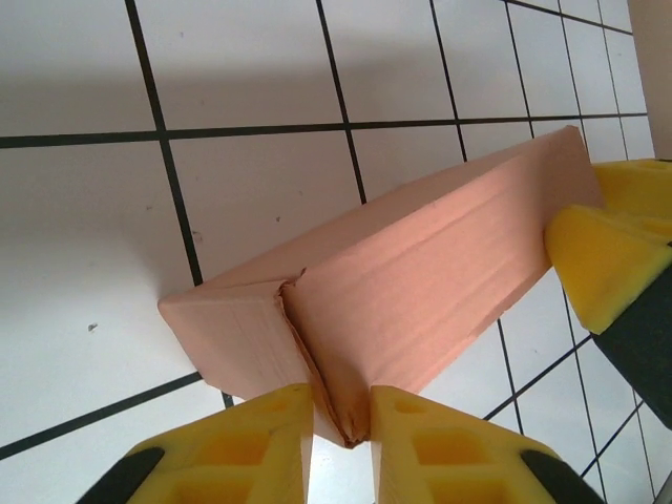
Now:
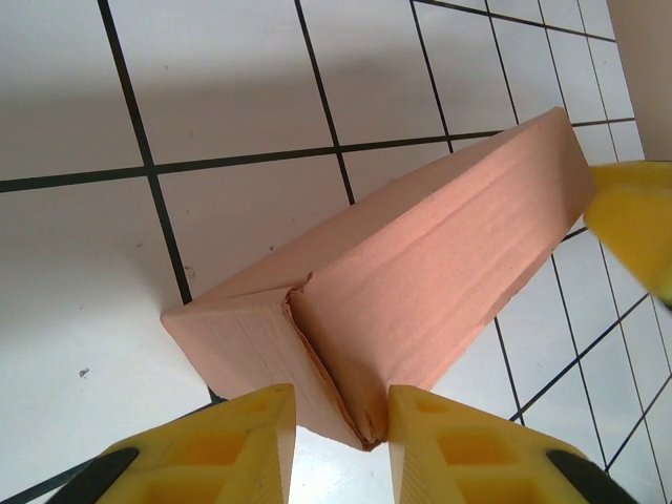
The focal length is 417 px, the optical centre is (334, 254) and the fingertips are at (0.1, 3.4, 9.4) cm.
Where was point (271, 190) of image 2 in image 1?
[280, 163]
